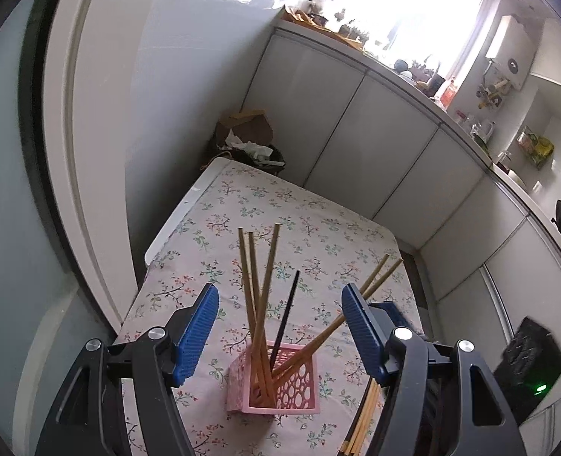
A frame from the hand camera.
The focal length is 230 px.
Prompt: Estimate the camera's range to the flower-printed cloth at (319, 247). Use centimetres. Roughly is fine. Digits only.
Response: 51

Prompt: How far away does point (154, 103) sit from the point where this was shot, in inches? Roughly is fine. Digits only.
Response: 13

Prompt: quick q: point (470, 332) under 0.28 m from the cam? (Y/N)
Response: N.

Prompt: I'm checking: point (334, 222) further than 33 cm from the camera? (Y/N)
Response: Y.

